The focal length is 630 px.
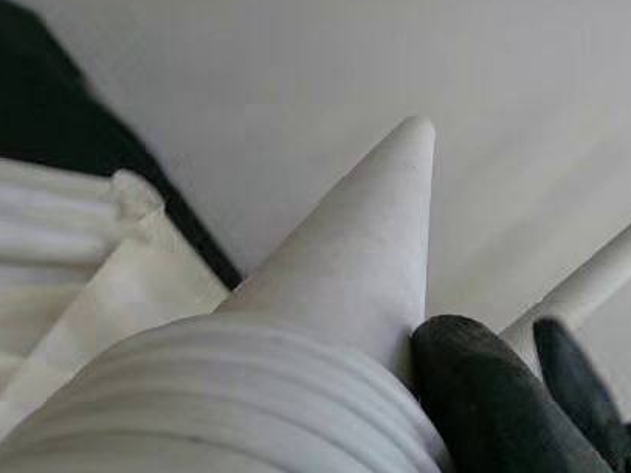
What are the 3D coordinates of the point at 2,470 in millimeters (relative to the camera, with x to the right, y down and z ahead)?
(-36, 27, 74)

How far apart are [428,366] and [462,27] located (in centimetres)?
61.8

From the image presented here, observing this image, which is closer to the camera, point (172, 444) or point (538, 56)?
point (172, 444)

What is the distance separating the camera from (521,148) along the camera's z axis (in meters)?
0.625

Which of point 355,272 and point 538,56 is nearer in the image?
point 355,272

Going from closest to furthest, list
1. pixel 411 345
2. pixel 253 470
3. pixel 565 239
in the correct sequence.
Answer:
pixel 253 470 → pixel 411 345 → pixel 565 239

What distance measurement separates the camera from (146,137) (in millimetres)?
756

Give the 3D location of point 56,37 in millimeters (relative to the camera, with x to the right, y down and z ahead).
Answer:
(-315, -241, 811)

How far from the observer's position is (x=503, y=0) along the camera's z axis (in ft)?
2.067

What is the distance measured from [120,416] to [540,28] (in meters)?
0.634

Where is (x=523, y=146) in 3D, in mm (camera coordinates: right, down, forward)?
(206, -89, 624)

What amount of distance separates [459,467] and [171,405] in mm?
36

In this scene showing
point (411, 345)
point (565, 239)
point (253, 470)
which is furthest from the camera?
point (565, 239)

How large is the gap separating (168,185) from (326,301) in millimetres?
663

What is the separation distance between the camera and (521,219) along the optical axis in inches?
24.54

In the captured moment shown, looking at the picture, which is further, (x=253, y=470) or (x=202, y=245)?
(x=202, y=245)

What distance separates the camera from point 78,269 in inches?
17.97

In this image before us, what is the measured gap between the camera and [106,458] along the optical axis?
0.228 ft

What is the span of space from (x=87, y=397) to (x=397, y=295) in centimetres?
5.0

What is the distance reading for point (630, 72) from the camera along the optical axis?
58.7 cm

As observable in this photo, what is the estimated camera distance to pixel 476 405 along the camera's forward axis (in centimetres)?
7.4

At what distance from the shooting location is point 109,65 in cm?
78.1
